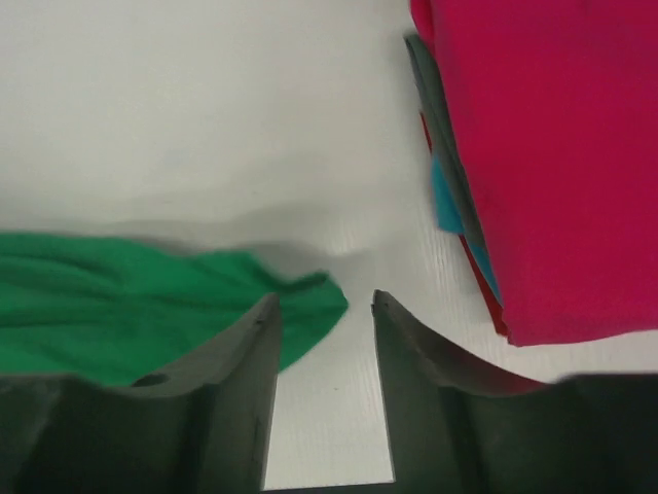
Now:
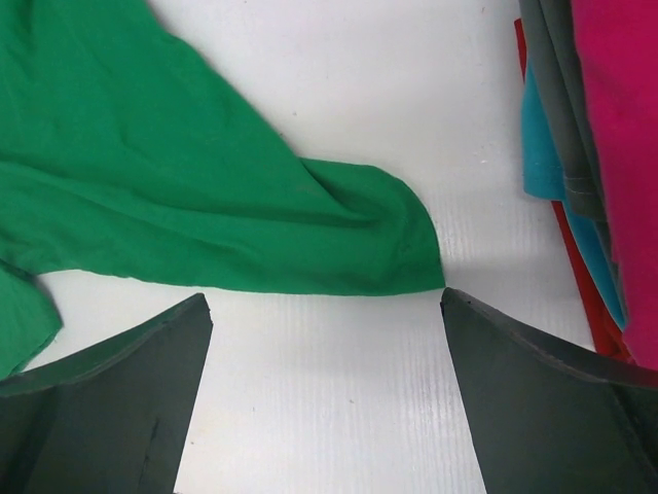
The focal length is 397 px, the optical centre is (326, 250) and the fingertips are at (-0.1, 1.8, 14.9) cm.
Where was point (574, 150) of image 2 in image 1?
[466, 210]
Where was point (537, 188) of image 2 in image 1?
[447, 225]
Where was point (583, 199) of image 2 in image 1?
[475, 236]
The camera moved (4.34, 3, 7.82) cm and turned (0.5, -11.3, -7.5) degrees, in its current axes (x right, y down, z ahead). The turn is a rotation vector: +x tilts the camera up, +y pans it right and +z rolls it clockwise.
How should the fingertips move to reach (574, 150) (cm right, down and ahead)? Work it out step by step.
Same point in image 1: (466, 210)
Lens distortion: small
Corrected for the turn = (466, 210) rotated by (-0.5, 11.3, 7.5) degrees = (566, 236)
Disparity in y = 236 - 150 = 86 px
Pixels from centre = 236 - 250 = -14 px
Depth = (focal length * move down - pixels from centre * move ahead) / disparity = (397 * 3 - (-14) * 7.82) / 86 = (1191 - (-109.48)) / 86 = 1300.48 / 86 = 15.1 cm
Right of the camera ≈ 9.6 cm
Down from the camera ≈ -3.9 cm
Offset = (right, down, depth) - fingertips = (9.6, -3.9, 15.1) - (-0.1, 1.8, 14.9) = (9.7, -5.7, 0.2) cm
Would the fingertips close on that exact spot? no
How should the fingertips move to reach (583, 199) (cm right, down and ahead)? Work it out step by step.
Same point in image 1: (475, 236)
Lens distortion: small
Corrected for the turn = (475, 236) rotated by (-0.5, 11.3, 7.5) degrees = (573, 265)
Disparity in y = 265 - 199 = 66 px
Pixels from centre = 265 - 250 = 15 px
Depth = (focal length * move down - pixels from centre * move ahead) / disparity = (397 * 3 - 15 * 7.82) / 66 = (1191 - 117.3) / 66 = 1073.7 / 66 = 16.3 cm
Right of the camera ≈ 10.8 cm
Down from the camera ≈ -2.1 cm
Offset = (right, down, depth) - fingertips = (10.8, -2.1, 16.3) - (-0.1, 1.8, 14.9) = (10.9, -3.9, 1.4) cm
Would the fingertips close on that exact spot? no
